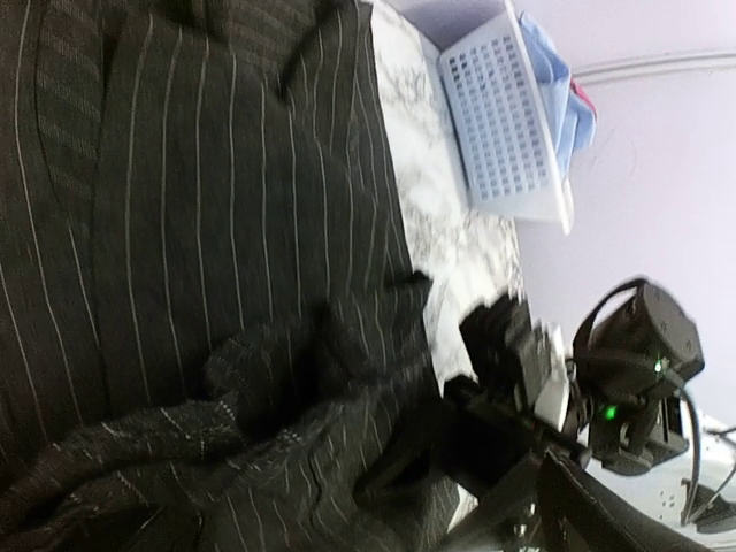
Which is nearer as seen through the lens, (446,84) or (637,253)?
(446,84)

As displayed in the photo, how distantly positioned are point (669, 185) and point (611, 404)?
1.833 ft

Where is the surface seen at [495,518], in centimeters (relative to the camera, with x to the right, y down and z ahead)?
(5.5, 10.7, 15.0)

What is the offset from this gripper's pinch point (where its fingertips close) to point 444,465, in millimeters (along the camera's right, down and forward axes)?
(41, 58, 125)

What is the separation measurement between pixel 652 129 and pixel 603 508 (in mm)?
734

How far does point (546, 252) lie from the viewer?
68.0 cm

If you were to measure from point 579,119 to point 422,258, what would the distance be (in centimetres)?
25.0

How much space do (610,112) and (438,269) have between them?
1.788 feet

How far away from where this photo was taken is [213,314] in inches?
4.81

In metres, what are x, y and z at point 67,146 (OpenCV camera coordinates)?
(-0.091, -0.041, 0.085)

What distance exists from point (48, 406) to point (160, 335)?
42 mm

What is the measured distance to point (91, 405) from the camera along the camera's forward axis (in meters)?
0.09

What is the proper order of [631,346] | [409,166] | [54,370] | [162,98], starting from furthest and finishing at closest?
[409,166] → [631,346] → [162,98] → [54,370]

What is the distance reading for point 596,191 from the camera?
0.62 metres

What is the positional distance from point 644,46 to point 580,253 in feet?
1.29

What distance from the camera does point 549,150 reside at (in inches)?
12.71

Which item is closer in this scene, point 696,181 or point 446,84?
point 446,84

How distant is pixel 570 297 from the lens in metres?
0.67

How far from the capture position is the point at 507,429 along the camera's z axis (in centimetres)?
18.5

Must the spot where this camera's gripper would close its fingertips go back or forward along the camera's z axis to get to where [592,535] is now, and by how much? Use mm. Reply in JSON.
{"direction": "back", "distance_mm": 31}

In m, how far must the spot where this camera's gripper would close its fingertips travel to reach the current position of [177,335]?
0.08

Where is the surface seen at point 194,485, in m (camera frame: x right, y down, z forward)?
(-0.045, 0.050, 0.080)

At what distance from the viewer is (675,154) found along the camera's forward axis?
0.53 meters

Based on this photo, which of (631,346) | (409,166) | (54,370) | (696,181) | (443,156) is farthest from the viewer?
(696,181)

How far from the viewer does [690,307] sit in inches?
21.48

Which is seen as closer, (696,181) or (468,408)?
(468,408)

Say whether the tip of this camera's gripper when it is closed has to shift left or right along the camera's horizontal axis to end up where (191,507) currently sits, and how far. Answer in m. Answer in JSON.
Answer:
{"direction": "left", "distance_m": 0.046}
